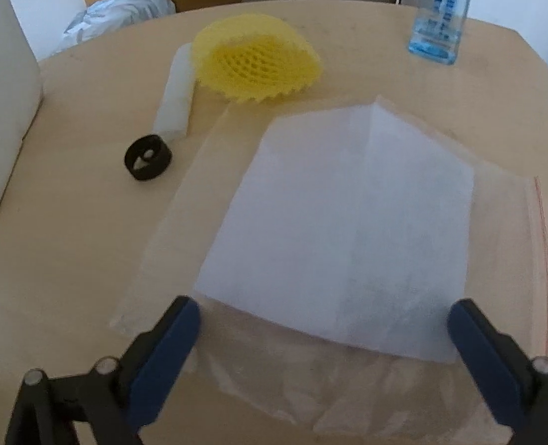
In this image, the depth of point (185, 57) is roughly 212 mm.
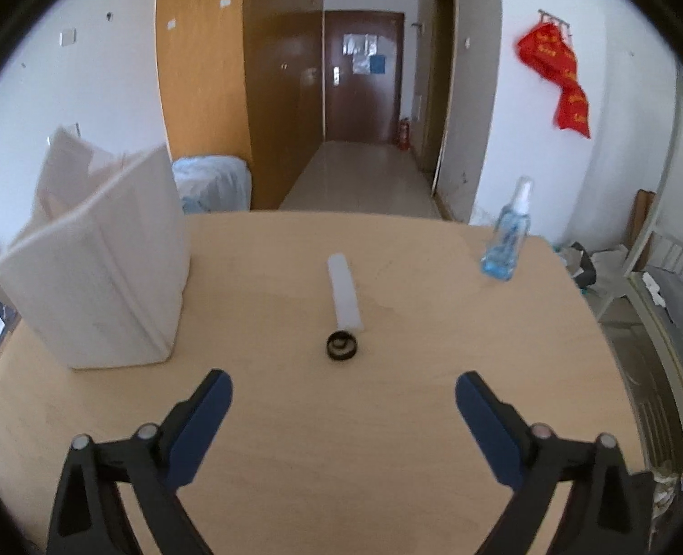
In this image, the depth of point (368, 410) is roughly 189 mm.
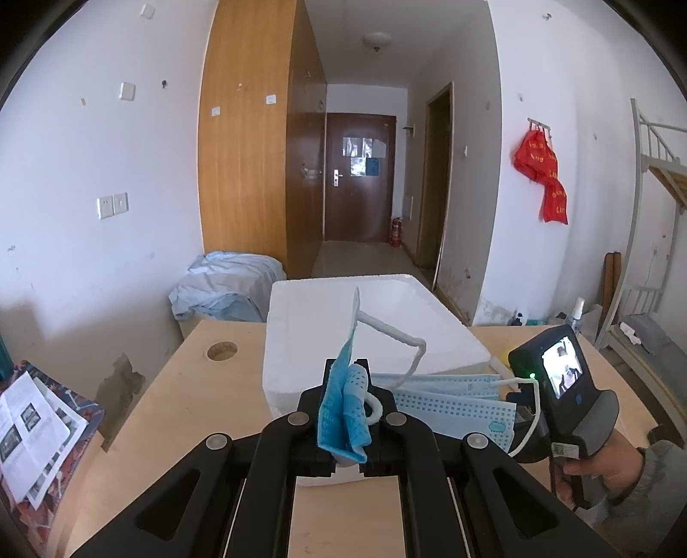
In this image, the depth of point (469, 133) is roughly 1529 mm.
